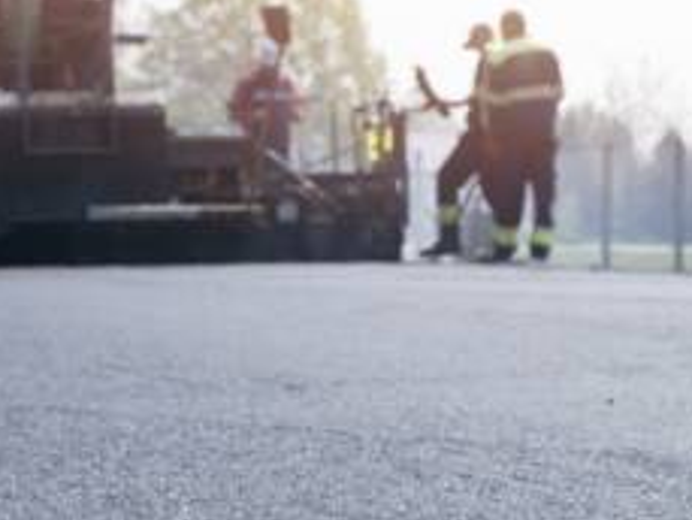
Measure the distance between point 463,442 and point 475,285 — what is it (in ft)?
18.8

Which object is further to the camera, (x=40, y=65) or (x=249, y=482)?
(x=40, y=65)

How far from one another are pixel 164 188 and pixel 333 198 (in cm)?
184

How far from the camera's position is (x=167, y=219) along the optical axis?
41.6 ft

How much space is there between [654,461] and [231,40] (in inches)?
1484

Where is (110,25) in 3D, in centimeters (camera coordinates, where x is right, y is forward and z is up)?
(-151, 1289, 150)

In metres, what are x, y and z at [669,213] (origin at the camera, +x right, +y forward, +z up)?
(3.39, 21.27, 0.49)

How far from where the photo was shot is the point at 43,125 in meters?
12.2

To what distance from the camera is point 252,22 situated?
1614 inches

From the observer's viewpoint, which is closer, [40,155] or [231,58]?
[40,155]

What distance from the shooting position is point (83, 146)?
12314 millimetres

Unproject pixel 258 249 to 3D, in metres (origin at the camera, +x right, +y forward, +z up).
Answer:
(-0.59, 13.57, 0.07)

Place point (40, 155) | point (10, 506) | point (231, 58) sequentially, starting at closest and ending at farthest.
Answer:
point (10, 506), point (40, 155), point (231, 58)

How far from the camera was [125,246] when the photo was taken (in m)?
13.1

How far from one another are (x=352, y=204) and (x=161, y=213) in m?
2.11

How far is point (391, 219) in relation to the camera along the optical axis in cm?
1444

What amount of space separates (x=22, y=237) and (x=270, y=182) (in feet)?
6.31

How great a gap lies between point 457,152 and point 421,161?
25.7ft

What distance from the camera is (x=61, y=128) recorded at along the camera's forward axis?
40.3ft

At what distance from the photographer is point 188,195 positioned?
13.4m

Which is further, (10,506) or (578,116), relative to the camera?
(578,116)

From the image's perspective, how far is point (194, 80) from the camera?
3902 cm

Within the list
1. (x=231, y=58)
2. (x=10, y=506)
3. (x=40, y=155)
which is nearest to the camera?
(x=10, y=506)
